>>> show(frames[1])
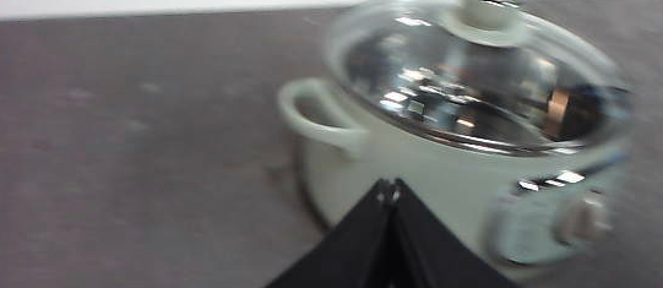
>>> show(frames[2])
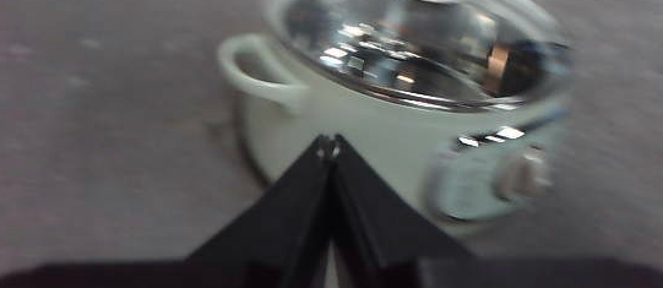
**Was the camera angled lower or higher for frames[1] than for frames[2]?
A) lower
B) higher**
B

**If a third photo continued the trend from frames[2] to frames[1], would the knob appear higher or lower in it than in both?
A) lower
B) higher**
A

